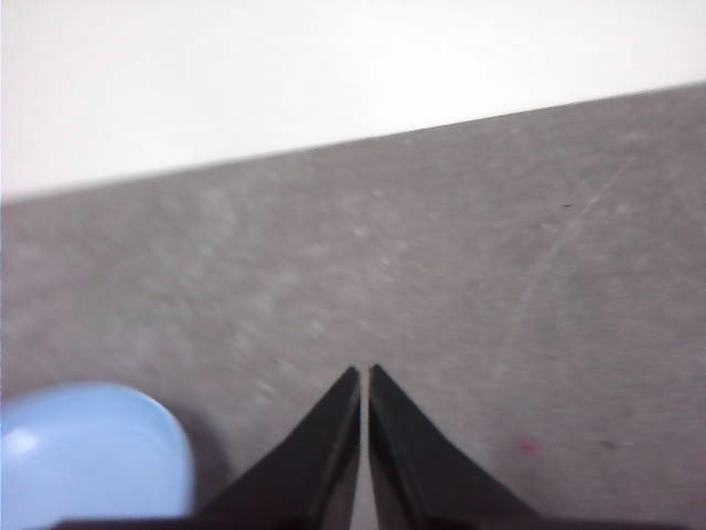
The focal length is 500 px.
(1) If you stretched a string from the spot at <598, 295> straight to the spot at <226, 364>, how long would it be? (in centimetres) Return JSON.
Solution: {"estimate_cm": 26.0}
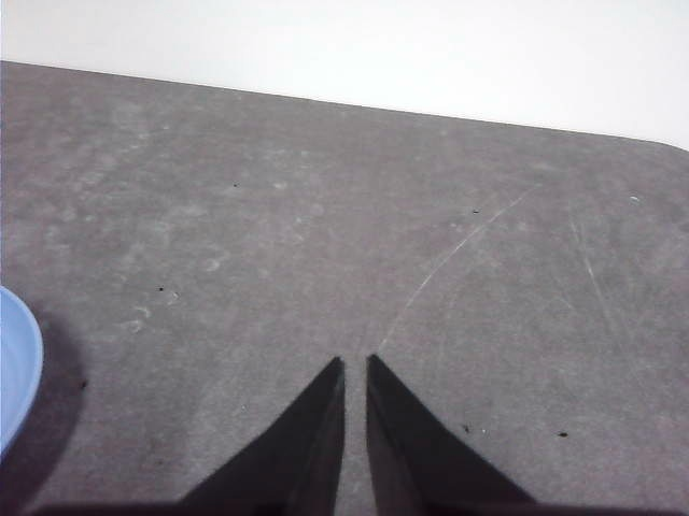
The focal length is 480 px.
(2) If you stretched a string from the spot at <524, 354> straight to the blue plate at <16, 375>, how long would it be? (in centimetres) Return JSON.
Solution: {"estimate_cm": 28.5}
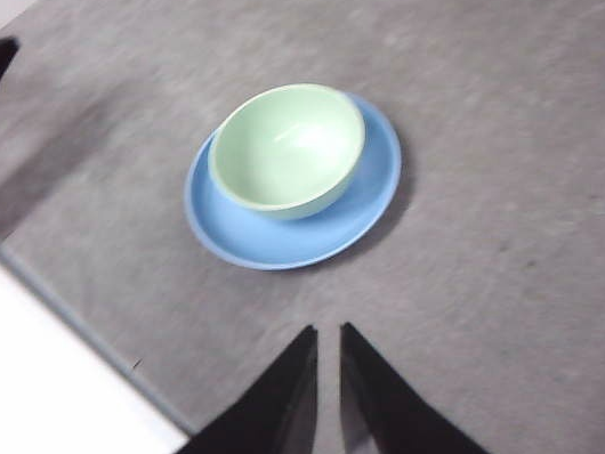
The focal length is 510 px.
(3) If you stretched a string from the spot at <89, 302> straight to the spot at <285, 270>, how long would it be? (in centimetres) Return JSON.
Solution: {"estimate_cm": 18.3}
